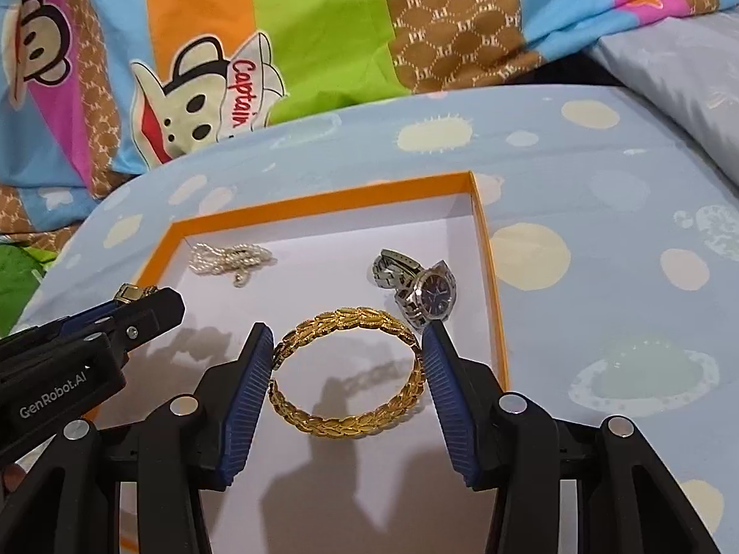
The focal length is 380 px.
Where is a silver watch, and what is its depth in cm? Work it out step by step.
Position in the image: (423, 292)
Opposite edges: (396, 299), (443, 261)
Apparent size = sqrt((443 - 396)^2 + (299 - 261)^2) = 60 px
True size ≈ 2.8 cm
Depth = focal length * true size / apparent size = 380 * 2.8 / 60 = 17.7 cm
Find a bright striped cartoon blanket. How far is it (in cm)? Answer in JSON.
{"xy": [102, 5], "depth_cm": 34.9}
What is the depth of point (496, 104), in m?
0.295
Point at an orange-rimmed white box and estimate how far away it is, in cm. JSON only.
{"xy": [368, 527], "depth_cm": 11.1}
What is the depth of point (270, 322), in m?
0.201
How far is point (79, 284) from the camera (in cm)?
29.7
